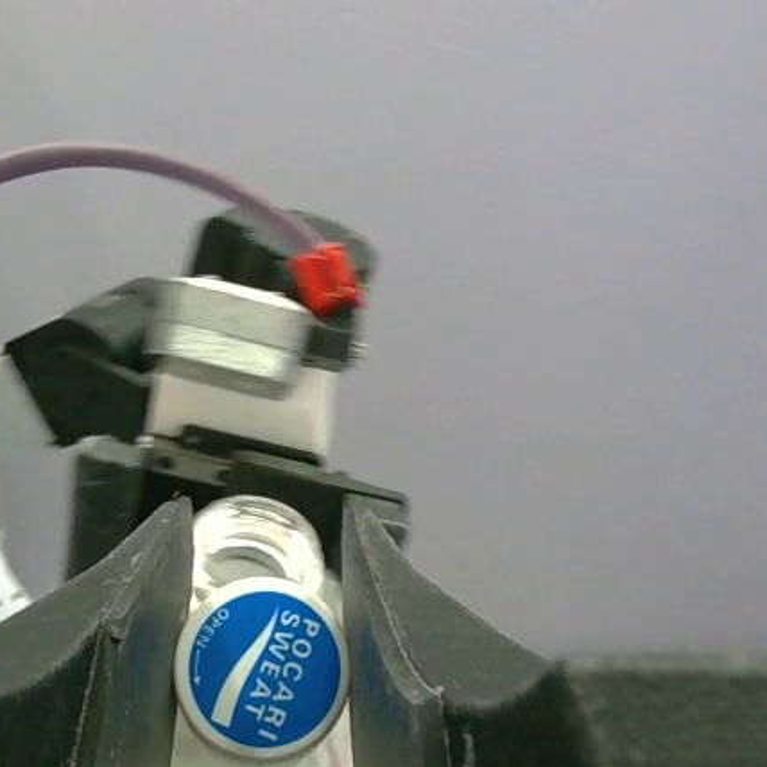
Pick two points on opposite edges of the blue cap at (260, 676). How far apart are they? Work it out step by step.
Real size ≈ 2.8 cm
Opposite edges: (260, 577), (260, 760)
Apparent size = 760 - 577 = 183 px
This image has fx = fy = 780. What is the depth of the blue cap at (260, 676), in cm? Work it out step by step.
Depth = focal length × real size / apparent size = 780 × 2.8 / 183 = 11.9 cm
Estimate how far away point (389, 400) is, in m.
0.710
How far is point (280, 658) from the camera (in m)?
0.123
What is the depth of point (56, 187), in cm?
66.5
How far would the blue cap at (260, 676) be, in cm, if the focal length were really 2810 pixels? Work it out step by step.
Depth = focal length × real size / apparent size = 2810 × 2.8 / 183 = 43.0 cm
